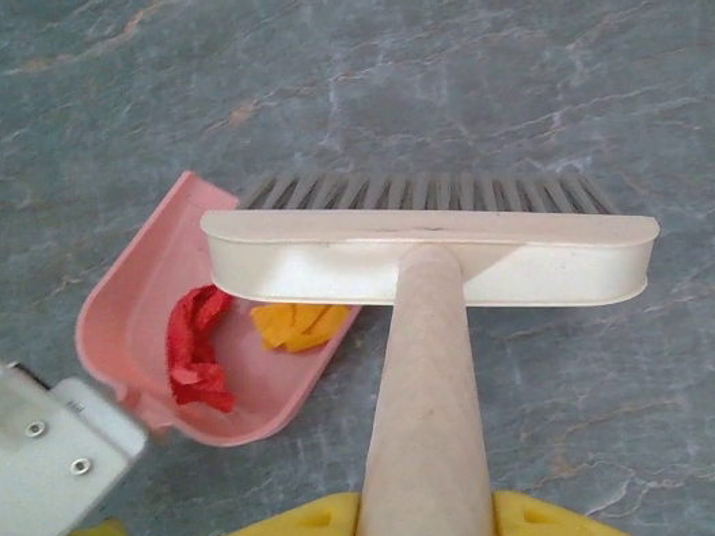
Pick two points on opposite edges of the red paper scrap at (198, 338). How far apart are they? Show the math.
True span ≈ 6.2 cm
Endpoints: (197, 288), (200, 402)
Span in the image = √((200 - 197)² + (402 - 288)²) = 114 px
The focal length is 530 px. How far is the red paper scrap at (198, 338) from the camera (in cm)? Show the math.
Distance from the camera = focal length · true span / span in the image = 530 · 6.2 / 114 = 28.8 cm
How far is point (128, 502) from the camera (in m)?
0.30
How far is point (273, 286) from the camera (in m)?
0.17
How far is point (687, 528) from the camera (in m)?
0.26
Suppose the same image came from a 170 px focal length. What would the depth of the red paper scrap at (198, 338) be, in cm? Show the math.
Distance from the camera = focal length · true span / span in the image = 170 · 6.2 / 114 = 9.2 cm
